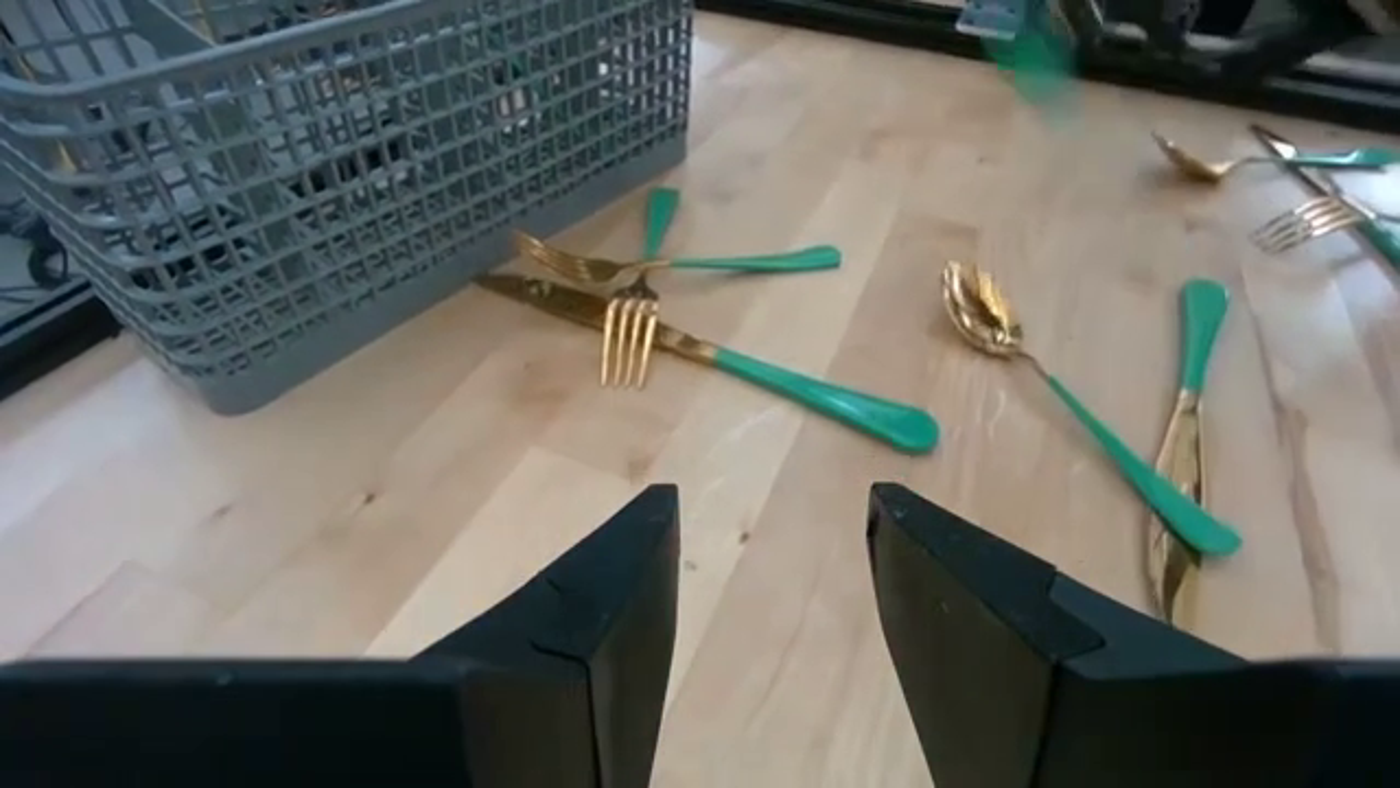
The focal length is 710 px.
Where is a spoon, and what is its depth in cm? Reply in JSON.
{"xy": [978, 309], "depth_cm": 33.0}
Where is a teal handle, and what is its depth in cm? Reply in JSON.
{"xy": [887, 419], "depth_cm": 28.6}
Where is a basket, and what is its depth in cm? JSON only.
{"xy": [285, 160], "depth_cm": 25.7}
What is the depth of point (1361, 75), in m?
0.554
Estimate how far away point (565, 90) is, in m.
0.354
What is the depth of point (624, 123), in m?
0.397
